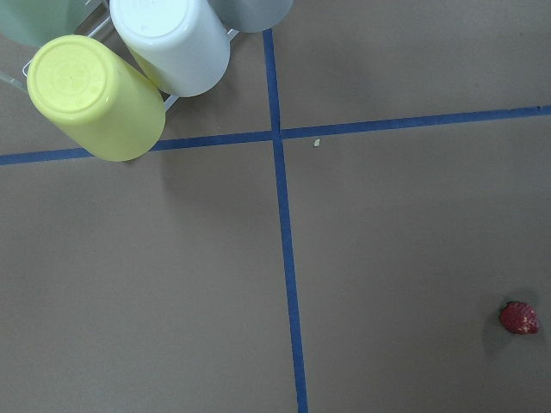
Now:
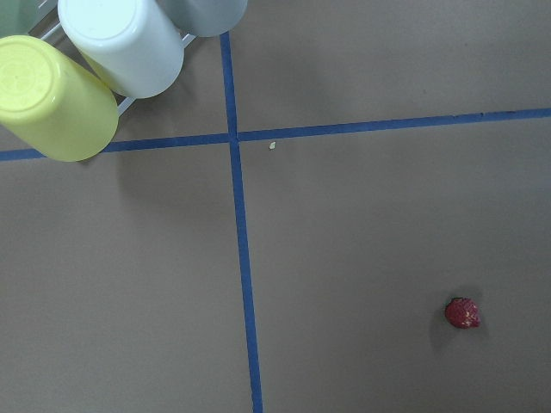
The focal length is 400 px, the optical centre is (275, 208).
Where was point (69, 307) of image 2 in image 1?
[115, 305]
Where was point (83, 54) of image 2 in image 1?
[134, 53]
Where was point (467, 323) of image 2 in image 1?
[525, 328]
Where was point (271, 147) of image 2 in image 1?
[315, 145]
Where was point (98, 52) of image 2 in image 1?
[149, 51]
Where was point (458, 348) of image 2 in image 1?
[512, 354]
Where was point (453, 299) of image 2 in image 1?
[508, 303]
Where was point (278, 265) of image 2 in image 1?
[323, 265]
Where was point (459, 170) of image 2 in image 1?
[514, 167]
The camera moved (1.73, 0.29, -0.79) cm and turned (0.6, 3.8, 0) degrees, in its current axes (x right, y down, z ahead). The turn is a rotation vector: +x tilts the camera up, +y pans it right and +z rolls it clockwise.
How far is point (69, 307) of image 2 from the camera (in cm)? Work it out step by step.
In image 1: (115, 305)
Lens distortion: small
Without the rotation = (115, 305) rotated by (-0.6, -3.8, 0) degrees = (83, 312)
Shift in x = 83 - 69 = 14 px
Pixels from centre = 83 - 275 = -192 px
Depth = (focal length × move right - pixels from centre × move ahead) / shift = (400 × 1.73 - (-192) × (-0.79)) / 14 = (692 - 151.68) / 14 = 540.32 / 14 = 38.6 cm
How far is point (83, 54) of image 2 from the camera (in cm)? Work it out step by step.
In image 1: (134, 53)
Lens distortion: small
Without the rotation = (134, 53) rotated by (-0.6, -3.8, 0) degrees = (104, 54)
Shift in x = 104 - 83 = 21 px
Pixels from centre = 104 - 275 = -171 px
Depth = (focal length × move right - pixels from centre × move ahead) / shift = (400 × 1.73 - (-171) × (-0.79)) / 21 = (692 - 135.09) / 21 = 556.91 / 21 = 26.5 cm
